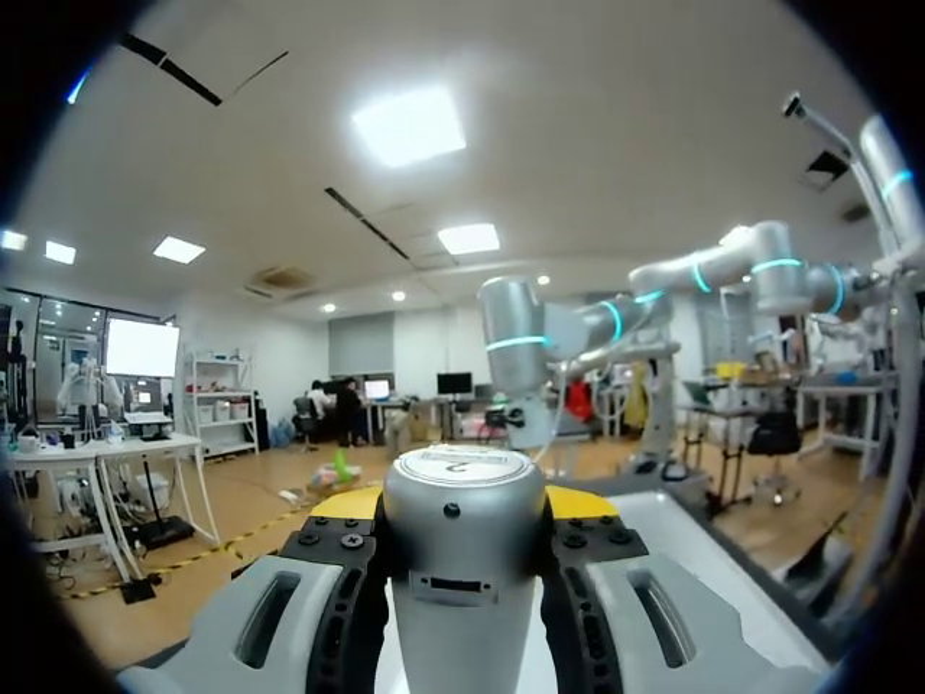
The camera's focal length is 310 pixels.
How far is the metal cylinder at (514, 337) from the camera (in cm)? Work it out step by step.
Actual span ~ 18.9 cm
Edge pixels: (506, 278), (523, 392)
Apparent span = sqrt((523 - 506)**2 + (392 - 278)**2) = 115 px
Depth = focal length * actual span / apparent span = 310 * 18.9 / 115 = 50.9 cm
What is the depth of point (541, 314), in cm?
51.6
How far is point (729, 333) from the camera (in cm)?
346.7
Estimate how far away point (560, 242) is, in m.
3.42
